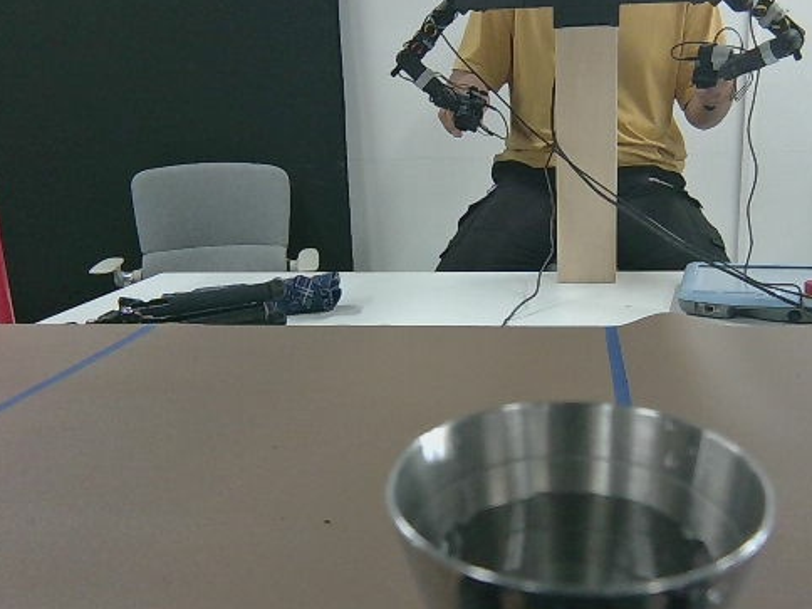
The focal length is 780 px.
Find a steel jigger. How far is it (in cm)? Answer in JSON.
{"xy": [534, 589], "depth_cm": 17.8}
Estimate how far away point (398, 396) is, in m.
0.510
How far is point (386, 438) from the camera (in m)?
0.446
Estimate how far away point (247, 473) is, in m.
0.406
